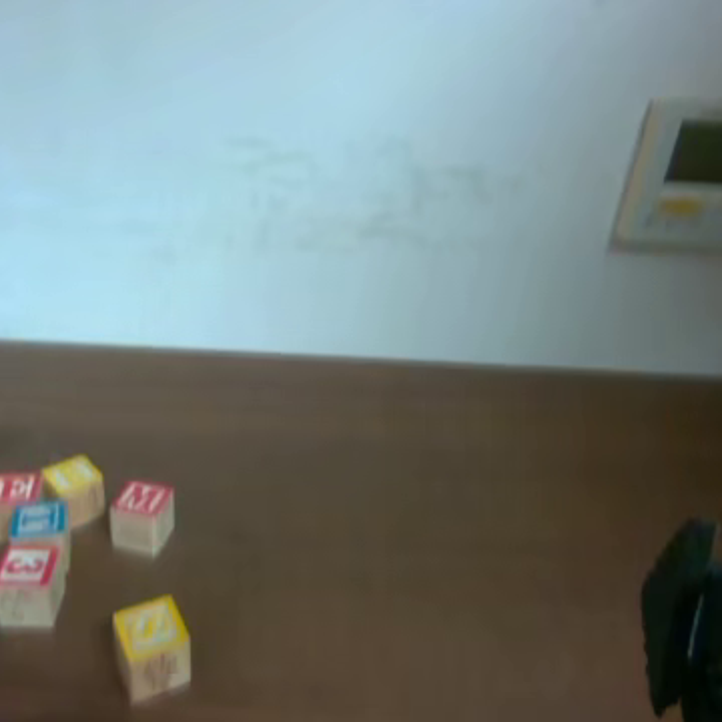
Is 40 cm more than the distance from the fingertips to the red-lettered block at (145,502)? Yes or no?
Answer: Yes
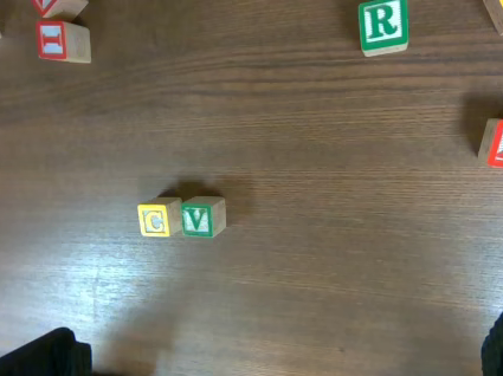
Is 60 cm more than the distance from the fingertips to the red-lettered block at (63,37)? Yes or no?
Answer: Yes
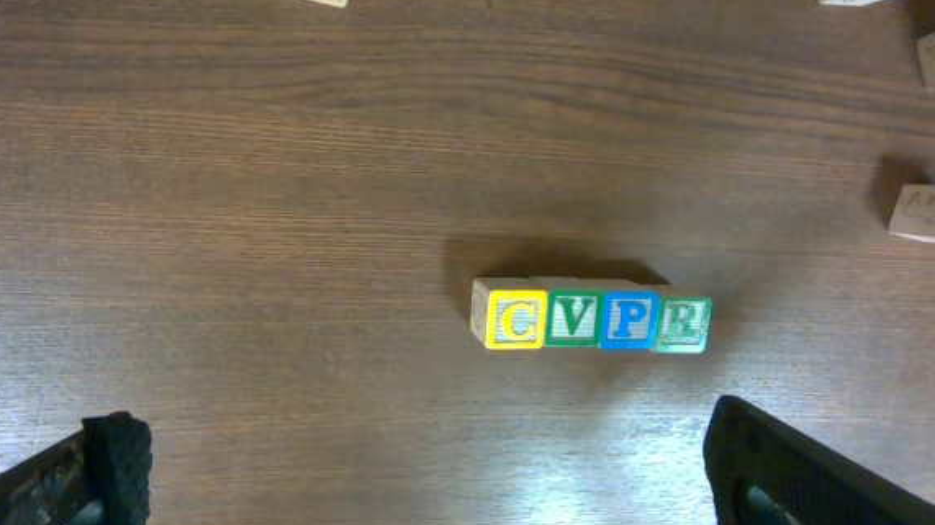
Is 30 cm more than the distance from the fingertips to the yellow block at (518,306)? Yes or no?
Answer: Yes
